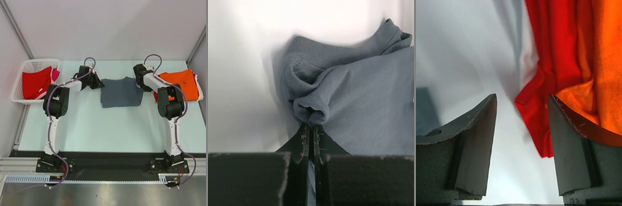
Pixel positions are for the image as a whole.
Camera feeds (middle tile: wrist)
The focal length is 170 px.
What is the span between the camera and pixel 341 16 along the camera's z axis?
0.17m

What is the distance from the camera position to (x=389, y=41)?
0.742 feet

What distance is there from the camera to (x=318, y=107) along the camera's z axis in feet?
0.44

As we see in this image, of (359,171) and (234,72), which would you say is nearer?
(359,171)

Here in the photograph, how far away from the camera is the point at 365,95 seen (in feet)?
0.65

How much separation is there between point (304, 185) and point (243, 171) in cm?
3.2

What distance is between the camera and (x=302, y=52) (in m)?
0.14

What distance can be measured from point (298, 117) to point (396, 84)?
18.2cm

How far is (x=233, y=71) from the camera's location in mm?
109

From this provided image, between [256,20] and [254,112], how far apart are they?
0.06 metres

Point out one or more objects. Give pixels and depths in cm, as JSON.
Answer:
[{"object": "grey t-shirt", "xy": [359, 98], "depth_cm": 19.0}]

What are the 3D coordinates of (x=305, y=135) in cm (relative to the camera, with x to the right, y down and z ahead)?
(-0.3, 2.0, 10.7)

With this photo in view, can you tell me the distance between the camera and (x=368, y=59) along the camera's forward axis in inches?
7.44

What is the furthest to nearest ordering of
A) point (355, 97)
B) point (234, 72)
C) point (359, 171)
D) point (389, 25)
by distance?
point (389, 25)
point (355, 97)
point (234, 72)
point (359, 171)

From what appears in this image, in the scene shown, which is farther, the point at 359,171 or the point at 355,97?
the point at 355,97

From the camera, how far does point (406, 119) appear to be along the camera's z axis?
0.996 feet

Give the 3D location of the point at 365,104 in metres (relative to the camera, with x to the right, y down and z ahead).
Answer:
(0.066, 0.002, 0.200)

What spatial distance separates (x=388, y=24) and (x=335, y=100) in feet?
0.46
